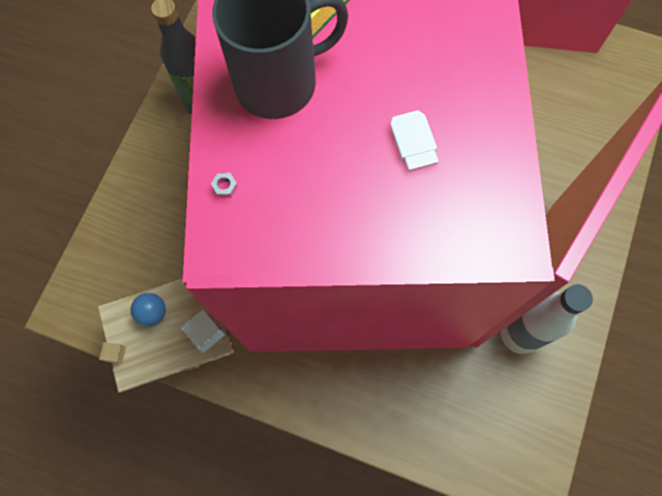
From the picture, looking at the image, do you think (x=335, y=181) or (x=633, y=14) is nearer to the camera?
(x=335, y=181)

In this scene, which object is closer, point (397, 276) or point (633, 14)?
point (397, 276)

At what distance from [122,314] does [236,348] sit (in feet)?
0.576

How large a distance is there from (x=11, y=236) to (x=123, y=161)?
936 millimetres

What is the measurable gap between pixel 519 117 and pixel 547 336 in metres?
0.308

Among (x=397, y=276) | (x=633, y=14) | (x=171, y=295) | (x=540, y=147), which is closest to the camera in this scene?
(x=397, y=276)

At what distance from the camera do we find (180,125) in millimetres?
1014

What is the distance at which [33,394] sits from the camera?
5.289ft

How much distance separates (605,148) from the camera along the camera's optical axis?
0.740 m

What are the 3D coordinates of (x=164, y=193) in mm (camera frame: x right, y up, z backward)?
(-259, 85, -979)

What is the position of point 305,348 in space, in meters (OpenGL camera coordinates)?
(-0.036, -0.142, -0.882)

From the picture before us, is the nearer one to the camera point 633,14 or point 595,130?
point 595,130

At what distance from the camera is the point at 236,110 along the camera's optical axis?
1.913ft

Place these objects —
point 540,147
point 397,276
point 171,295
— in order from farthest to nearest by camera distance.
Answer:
1. point 540,147
2. point 171,295
3. point 397,276

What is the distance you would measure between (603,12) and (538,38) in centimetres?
10.7

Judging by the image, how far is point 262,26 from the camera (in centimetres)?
56.6

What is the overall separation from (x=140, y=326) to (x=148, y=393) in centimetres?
88.2

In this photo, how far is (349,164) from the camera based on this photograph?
1.852ft

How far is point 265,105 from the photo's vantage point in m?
0.557

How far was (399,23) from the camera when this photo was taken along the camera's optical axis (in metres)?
0.608

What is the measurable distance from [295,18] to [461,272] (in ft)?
0.859

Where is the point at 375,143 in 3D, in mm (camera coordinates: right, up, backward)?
(41, 95, -570)

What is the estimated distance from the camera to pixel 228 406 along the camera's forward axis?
0.881 meters
